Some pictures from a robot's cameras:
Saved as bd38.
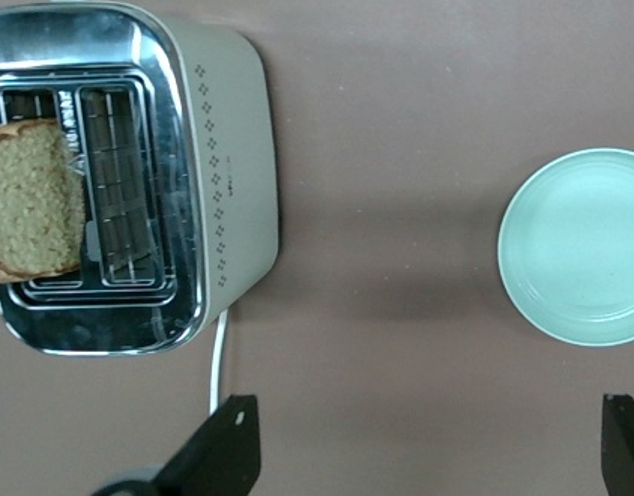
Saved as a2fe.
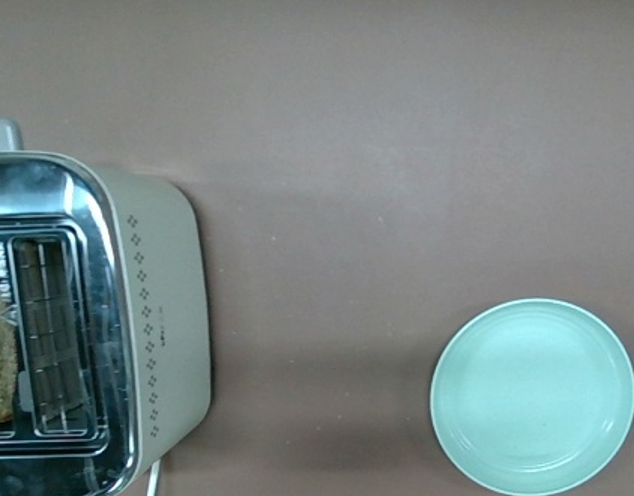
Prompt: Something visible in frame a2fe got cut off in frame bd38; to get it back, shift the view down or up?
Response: up

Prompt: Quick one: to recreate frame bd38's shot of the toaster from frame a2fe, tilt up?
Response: no

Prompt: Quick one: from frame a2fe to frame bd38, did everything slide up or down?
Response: up

